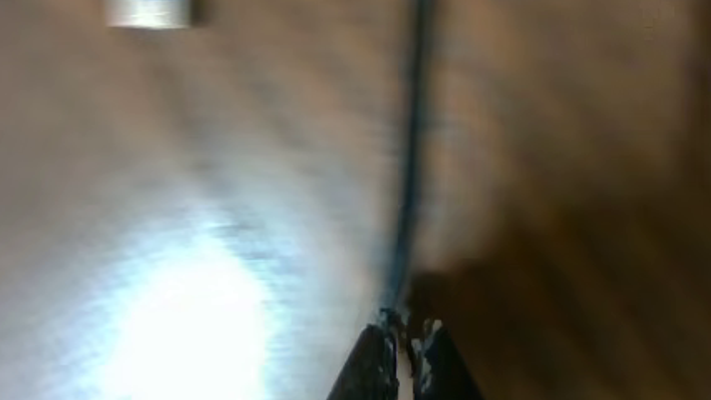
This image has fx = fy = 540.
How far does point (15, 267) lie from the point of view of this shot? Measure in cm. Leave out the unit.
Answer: 12.3
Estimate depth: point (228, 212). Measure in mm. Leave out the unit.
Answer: 112
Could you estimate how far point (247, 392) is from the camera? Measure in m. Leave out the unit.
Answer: 0.117
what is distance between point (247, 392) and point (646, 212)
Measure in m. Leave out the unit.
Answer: 0.088
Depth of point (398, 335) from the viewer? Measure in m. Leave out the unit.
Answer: 0.108
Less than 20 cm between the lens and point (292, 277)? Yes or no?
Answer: yes
